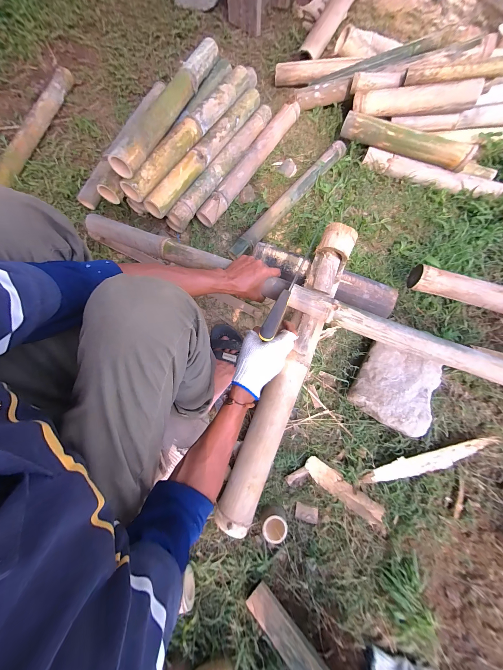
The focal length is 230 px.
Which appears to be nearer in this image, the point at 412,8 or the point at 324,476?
the point at 324,476

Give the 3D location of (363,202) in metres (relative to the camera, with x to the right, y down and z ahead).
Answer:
(0.409, -0.483, 0.853)

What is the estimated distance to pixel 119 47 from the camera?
41.76 inches

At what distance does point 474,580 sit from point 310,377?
530 mm

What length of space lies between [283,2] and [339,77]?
74.8 cm

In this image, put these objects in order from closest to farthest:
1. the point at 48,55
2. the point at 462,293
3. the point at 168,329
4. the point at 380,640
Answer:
the point at 168,329, the point at 380,640, the point at 462,293, the point at 48,55

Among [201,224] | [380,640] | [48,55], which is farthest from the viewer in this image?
[48,55]

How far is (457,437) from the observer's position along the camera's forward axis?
0.586 meters

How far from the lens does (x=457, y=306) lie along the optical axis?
730mm

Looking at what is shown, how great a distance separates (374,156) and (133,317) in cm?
104.0

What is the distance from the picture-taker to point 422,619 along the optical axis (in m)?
0.473

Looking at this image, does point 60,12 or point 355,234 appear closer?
point 355,234

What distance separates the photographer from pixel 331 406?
0.679m

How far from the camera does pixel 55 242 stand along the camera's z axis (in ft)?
1.108

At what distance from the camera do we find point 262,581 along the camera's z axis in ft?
1.830

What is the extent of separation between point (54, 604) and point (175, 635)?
62.5 cm

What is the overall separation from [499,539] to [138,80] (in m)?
1.920

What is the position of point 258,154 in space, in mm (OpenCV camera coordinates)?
(27, -660, 854)

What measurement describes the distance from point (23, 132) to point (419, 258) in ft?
4.865

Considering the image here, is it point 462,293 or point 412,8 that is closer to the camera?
point 462,293

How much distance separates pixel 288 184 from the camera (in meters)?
0.890

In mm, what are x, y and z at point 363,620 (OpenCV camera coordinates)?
(237, 607, 495)

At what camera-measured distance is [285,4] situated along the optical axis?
3.811 ft
